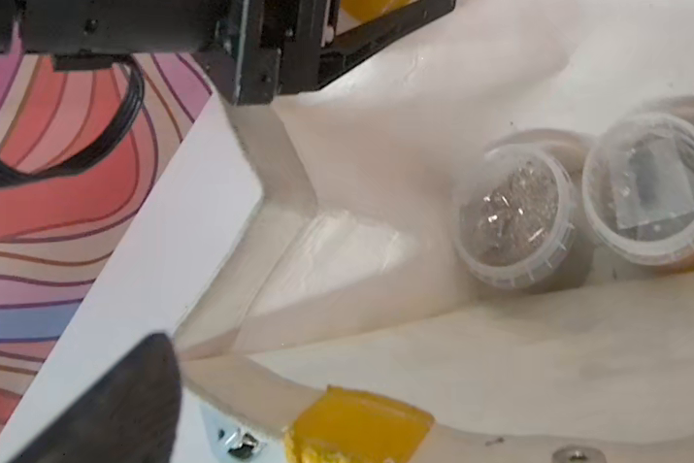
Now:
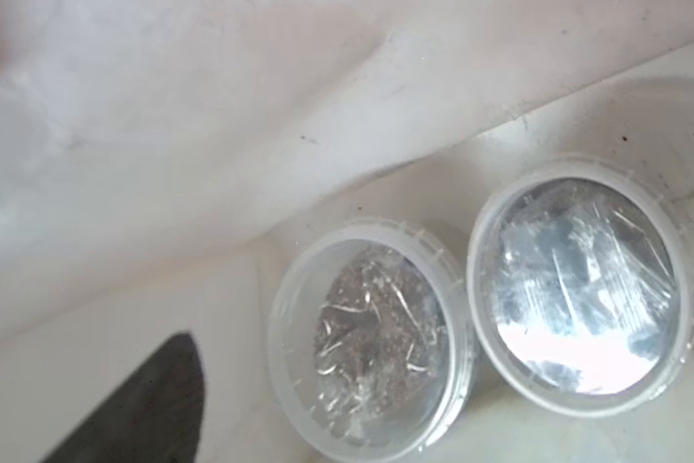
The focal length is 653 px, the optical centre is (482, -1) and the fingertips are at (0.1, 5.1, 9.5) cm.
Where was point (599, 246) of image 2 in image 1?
[666, 162]
